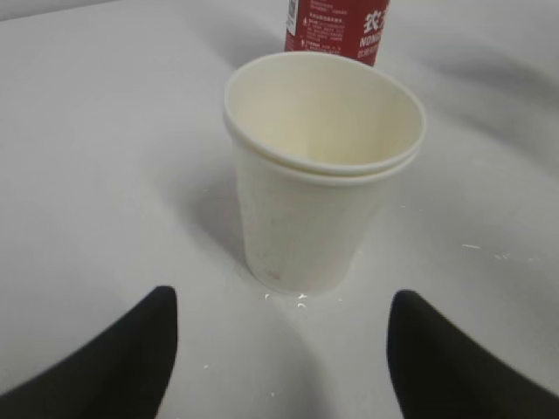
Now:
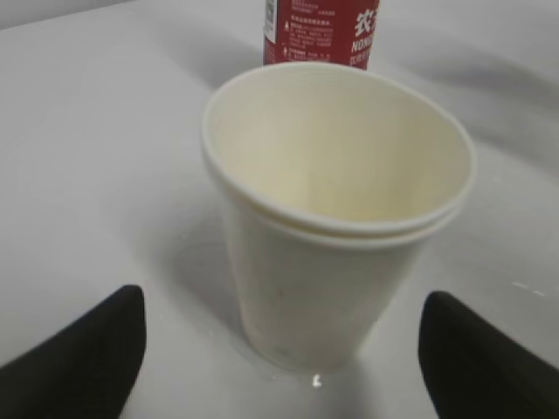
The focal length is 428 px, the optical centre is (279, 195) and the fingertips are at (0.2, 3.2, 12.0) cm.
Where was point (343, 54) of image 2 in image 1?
[352, 48]
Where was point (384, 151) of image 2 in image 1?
[366, 125]
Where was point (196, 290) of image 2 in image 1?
[210, 231]
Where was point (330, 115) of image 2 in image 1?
[326, 94]
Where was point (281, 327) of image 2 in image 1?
[275, 253]
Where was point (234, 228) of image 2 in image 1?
[243, 171]
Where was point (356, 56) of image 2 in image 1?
[364, 50]
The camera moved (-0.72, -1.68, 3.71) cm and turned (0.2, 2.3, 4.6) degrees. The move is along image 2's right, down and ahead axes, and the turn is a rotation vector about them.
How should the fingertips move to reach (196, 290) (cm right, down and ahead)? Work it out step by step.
Same point in image 1: (210, 231)
Lens distortion: small
Corrected for the turn = (210, 231) rotated by (-0.2, -2.3, -4.6) degrees = (195, 239)
Disparity in y = 239 − 290 = -51 px
Pixels from centre = 239 − 195 = 44 px
Depth = (focal length × move down − pixels from centre × move ahead) / disparity = (428 × (-1.68) − 44 × 3.71) / (-51) = (-719.04 − 163.24) / (-51) = -882.28 / (-51) = 17.3 cm
Right of the camera = (x − centre x) × depth / focal length = (196 − 279) × 17.3 / 428 = -3.4 cm
Down from the camera = (y − centre y) × depth / focal length = (290 − 195) × 17.3 / 428 = 3.8 cm
Offset = (right, down, depth) − fingertips = (-3.4, 3.8, 17.3) − (0.2, 3.2, 12.0) = (-3.6, 0.6, 5.3) cm
Is that point where the fingertips would close? no
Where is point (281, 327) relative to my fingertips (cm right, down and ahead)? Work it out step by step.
Same point in image 1: (275, 253)
Lens distortion: small
Corrected for the turn = (275, 253) rotated by (-0.2, -2.3, -4.6) degrees = (263, 255)
Disparity in y = 255 − 327 = -72 px
Pixels from centre = 255 − 195 = 60 px
Depth = (focal length × move down − pixels from centre × move ahead) / disparity = (428 × (-1.68) − 60 × 3.71) / (-72) = (-719.04 − 222.6) / (-72) = -941.64 / (-72) = 13.1 cm
Right of the camera = (x − centre x) × depth / focal length = (281 − 279) × 13.1 / 428 = 0.1 cm
Down from the camera = (y − centre y) × depth / focal length = (327 − 195) × 13.1 / 428 = 4.0 cm
Offset = (right, down, depth) − fingertips = (0.1, 4.0, 13.1) − (0.2, 3.2, 12.0) = (-0.1, 0.8, 1.1) cm
Is that point where the fingertips would close? maybe
